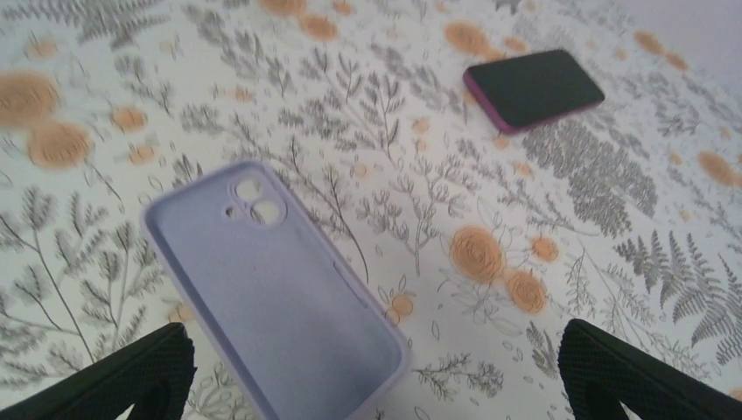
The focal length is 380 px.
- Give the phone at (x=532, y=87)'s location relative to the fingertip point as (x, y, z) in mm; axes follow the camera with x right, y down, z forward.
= (140, -145, 236)
